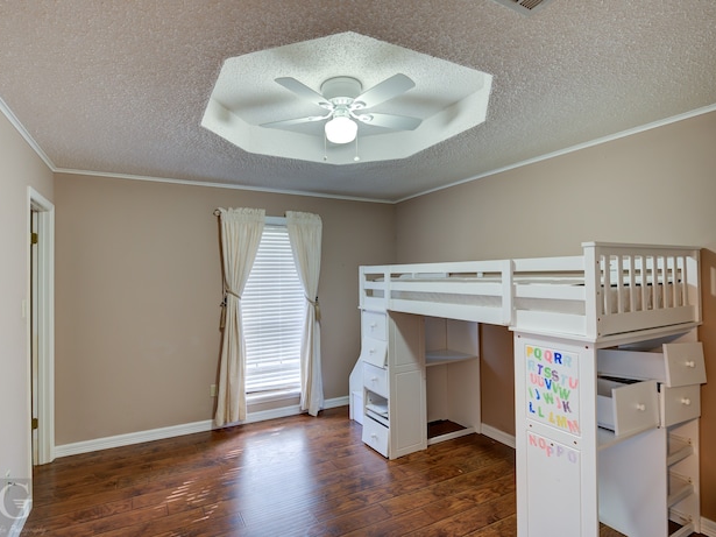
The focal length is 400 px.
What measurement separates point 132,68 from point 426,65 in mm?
1452

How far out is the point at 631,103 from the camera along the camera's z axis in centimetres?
216

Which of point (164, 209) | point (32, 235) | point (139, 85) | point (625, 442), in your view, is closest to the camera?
point (139, 85)

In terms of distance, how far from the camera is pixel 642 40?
5.19 feet

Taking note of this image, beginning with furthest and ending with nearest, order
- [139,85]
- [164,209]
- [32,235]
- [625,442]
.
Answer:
[164,209]
[32,235]
[625,442]
[139,85]

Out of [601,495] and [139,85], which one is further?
[601,495]

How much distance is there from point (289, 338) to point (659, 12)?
12.1ft

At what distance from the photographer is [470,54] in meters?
1.69

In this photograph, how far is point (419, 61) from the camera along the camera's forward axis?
6.93 feet

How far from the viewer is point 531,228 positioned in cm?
318

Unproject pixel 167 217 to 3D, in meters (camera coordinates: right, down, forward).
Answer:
(-1.78, -0.48, 3.66)

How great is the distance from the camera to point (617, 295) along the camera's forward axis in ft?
6.37

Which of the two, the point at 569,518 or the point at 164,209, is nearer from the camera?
the point at 569,518

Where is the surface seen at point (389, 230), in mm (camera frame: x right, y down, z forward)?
(383, -470, 4831)

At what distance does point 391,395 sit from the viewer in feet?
10.5

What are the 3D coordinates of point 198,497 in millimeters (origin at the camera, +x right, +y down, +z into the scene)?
(-1077, 1548, 2660)

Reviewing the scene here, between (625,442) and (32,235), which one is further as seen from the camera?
(32,235)

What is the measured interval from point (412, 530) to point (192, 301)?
2.68 metres

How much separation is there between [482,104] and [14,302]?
300 cm

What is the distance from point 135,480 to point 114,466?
35cm

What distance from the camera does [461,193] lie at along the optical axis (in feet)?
12.6

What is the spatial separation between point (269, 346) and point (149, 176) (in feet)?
6.49

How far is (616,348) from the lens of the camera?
2.50 m
